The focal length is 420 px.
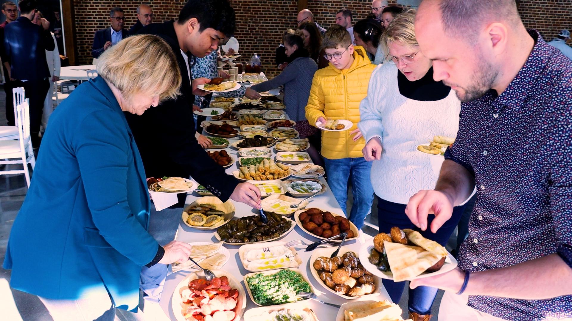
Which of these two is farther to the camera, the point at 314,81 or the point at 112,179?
the point at 314,81

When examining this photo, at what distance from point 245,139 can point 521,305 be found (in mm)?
2448

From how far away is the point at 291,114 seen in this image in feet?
14.0

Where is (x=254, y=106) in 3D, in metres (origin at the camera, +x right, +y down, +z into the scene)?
(-0.36, -0.62, 4.84)

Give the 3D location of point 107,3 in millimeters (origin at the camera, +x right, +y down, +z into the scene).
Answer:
(-4167, -3680, 9789)

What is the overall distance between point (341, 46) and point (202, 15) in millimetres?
1154

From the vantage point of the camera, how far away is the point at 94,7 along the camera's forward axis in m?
9.83

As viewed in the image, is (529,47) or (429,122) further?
(429,122)

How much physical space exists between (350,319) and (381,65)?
4.54 ft

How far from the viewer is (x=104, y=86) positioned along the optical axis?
142 cm

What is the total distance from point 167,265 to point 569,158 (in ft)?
7.18

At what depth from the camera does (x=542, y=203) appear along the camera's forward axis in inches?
40.6

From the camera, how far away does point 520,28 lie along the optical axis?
99 centimetres

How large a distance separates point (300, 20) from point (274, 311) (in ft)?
20.9

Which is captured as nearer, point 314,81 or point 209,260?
point 209,260

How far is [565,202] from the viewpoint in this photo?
0.87 meters

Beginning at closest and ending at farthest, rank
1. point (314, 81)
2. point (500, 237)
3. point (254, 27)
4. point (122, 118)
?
point (500, 237), point (122, 118), point (314, 81), point (254, 27)

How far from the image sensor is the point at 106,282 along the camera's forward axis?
1473 millimetres

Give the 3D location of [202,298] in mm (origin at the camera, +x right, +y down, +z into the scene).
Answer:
(-290, 480, 1458)

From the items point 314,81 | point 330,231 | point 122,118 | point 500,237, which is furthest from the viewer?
point 314,81

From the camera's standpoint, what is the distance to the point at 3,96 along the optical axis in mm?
9383

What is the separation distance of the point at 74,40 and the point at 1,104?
225 centimetres

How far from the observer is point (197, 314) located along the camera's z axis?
141 cm
